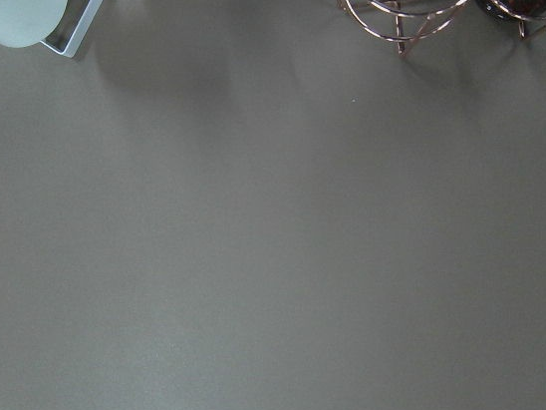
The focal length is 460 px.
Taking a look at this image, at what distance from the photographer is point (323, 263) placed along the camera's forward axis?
1.296 feet

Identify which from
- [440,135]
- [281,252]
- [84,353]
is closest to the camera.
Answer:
[440,135]

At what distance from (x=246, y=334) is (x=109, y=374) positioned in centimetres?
14.4

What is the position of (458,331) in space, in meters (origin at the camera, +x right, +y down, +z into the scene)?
(0.153, 0.105, 0.385)

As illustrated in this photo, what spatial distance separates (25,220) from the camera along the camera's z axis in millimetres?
434

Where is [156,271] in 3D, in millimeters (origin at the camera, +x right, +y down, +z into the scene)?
(-106, 61, 420)

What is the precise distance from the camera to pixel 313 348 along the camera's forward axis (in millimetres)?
405

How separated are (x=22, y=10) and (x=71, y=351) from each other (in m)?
0.308

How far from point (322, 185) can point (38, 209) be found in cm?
26.5

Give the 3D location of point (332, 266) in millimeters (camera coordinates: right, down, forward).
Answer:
(50, 53, 394)

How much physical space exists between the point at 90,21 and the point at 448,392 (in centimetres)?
44.0

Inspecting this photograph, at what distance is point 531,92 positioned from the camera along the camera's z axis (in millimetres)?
355

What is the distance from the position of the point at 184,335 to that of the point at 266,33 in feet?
0.898

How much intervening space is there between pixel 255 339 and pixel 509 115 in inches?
10.94

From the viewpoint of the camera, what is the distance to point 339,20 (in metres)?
0.370

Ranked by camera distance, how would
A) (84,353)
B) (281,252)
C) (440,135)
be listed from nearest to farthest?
1. (440,135)
2. (281,252)
3. (84,353)

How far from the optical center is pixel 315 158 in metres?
0.386

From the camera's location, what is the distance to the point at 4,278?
1.458 feet

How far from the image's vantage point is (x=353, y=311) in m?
0.396

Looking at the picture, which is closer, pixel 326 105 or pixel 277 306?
pixel 326 105

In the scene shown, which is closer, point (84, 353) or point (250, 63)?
point (250, 63)

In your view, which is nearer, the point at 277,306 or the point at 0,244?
the point at 277,306

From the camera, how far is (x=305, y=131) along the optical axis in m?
0.384
